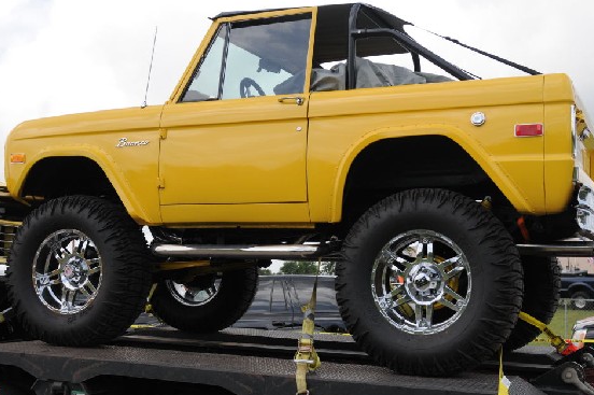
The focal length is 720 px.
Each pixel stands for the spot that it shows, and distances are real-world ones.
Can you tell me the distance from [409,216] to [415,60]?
157 cm

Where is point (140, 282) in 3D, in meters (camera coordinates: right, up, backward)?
(-0.98, -0.53, -4.50)

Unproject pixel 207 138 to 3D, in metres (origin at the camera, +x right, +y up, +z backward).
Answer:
(-0.54, 0.36, -4.34)

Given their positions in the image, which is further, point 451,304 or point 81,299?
point 81,299

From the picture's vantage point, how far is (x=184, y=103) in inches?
179

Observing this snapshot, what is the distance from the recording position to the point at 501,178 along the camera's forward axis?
356 centimetres

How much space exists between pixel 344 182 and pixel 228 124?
0.84 m

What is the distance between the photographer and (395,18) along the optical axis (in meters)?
4.76

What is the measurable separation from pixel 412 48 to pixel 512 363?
203 centimetres

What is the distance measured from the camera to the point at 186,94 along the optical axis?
465 cm

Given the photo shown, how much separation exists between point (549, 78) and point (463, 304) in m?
1.20

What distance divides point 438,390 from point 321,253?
3.81 feet

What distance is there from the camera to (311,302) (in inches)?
153

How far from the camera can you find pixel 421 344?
138 inches

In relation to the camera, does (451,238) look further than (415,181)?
No

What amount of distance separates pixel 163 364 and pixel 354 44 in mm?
2158

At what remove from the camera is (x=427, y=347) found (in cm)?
348

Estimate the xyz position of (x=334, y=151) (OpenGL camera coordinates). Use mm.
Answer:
(205, 255, -3948)

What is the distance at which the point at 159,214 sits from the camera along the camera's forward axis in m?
4.53

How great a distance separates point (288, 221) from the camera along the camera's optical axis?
418 centimetres

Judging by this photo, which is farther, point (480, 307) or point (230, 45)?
point (230, 45)
